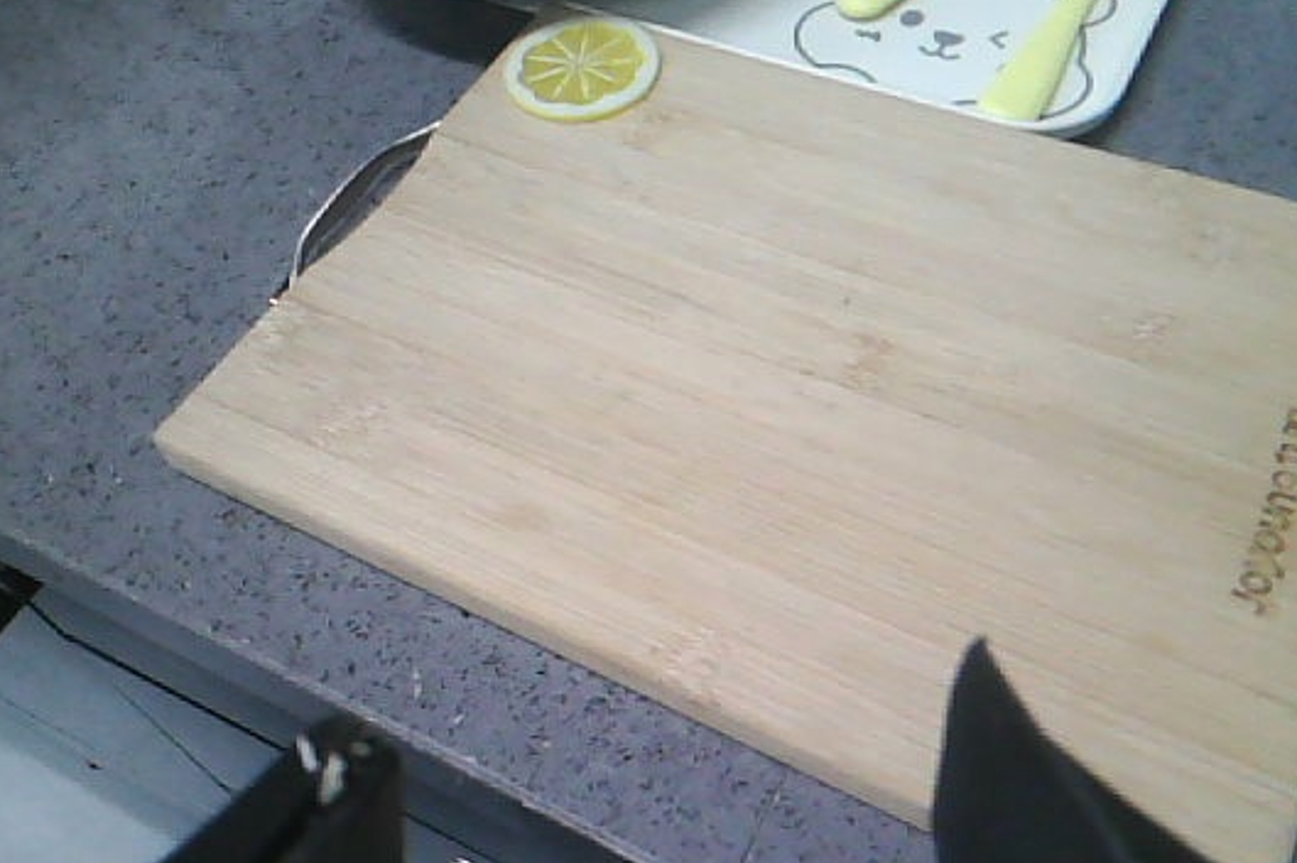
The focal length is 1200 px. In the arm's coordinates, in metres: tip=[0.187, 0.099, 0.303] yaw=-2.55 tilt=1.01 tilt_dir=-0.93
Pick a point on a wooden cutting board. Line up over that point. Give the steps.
Wooden cutting board: pixel (775, 383)
Going straight down, the gripper lands: below the image
Gap right in the image ~ 0.025 m
Gap up in the image ~ 0.197 m
Image right, in the arm's axes = (cos(yaw), sin(yaw)) = (cos(-2.55), sin(-2.55)) = (-0.830, -0.558)
Image up, in the arm's axes = (-sin(yaw), cos(yaw)) = (0.558, -0.830)
Move = gap right * image right + gap up * image up = 0.025 * (-0.830, -0.558) + 0.197 * (0.558, -0.830) = (0.089, -0.177) m
New position = tip + move = (0.187, 0.099) + (0.089, -0.177) = (0.276, -0.078) m
Distance to move = sqrt(0.089**2 + (-0.177)**2) = 0.198 m
Lined up before the move (within 0.02 m)? 0.198 >= 0.02, so no
